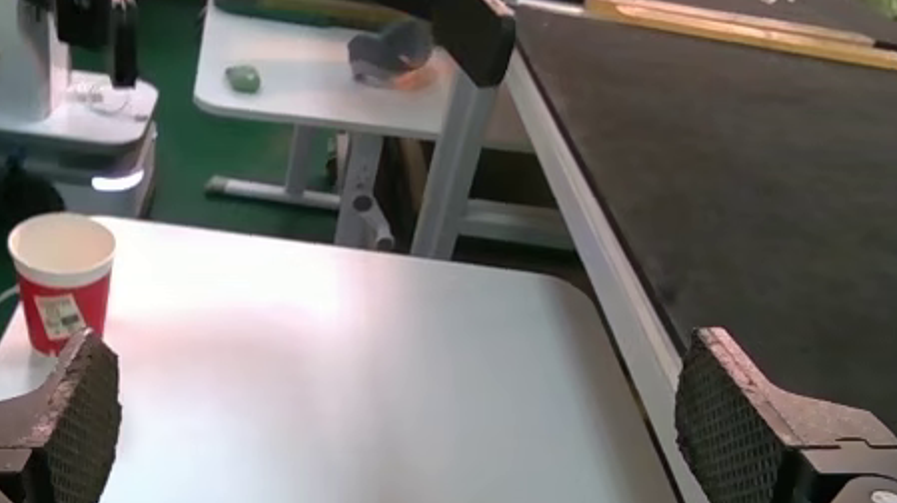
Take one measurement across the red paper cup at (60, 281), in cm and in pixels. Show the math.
Actual span ~ 7.7 cm
Edges: (19, 291), (111, 270)
Span in the image = sqrt((111 - 19)**2 + (291 - 270)**2) = 94 px
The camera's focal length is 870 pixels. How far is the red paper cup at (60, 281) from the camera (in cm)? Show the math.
Depth = focal length * actual span / span in the image = 870 * 7.7 / 94 = 71.3 cm
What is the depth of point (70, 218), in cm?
75.1
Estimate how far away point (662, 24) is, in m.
1.054
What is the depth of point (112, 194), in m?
2.243
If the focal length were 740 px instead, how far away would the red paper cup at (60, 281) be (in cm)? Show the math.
Depth = focal length * actual span / span in the image = 740 * 7.7 / 94 = 60.6 cm
